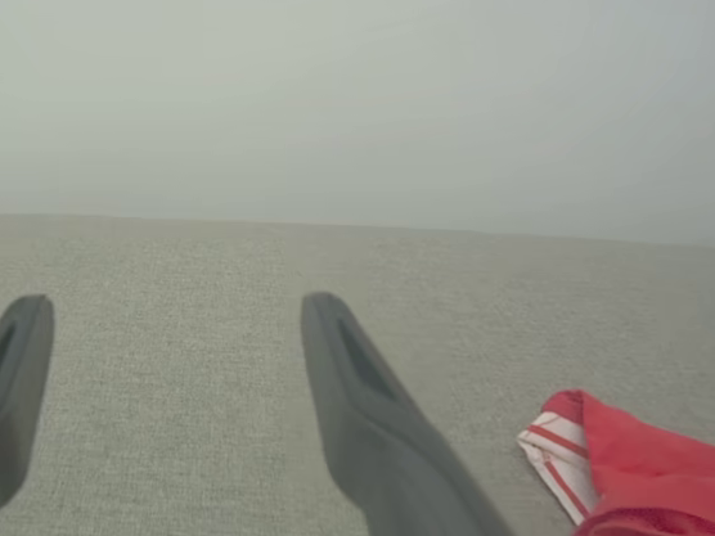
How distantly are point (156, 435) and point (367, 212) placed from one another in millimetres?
460

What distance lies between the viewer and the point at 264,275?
421mm

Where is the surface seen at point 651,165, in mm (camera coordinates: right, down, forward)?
(297, -107, 737)

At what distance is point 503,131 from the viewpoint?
2.265ft

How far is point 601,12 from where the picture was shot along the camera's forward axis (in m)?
0.653

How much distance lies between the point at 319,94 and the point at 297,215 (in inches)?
5.11

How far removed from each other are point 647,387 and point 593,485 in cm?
10.7

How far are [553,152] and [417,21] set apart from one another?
20.1cm

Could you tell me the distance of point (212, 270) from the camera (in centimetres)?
41.9

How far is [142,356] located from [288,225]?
21.4 cm

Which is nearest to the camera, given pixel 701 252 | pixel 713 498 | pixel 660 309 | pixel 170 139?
pixel 713 498

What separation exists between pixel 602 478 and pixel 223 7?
1.639ft

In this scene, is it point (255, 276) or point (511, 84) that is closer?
point (255, 276)

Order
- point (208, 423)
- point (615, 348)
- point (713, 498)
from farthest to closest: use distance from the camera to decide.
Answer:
point (615, 348), point (208, 423), point (713, 498)

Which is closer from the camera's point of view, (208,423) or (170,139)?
(208,423)

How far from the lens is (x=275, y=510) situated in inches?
9.96

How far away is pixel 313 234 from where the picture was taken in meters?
0.498

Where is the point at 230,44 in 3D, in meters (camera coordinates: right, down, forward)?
(-0.119, -0.216, 0.598)

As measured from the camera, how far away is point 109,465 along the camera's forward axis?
0.255 meters

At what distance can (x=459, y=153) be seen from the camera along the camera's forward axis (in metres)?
0.692

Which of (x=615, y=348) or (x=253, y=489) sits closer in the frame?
(x=253, y=489)

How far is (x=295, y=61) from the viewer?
618mm

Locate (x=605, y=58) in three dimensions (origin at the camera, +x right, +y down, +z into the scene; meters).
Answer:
(0.232, -0.202, 0.675)
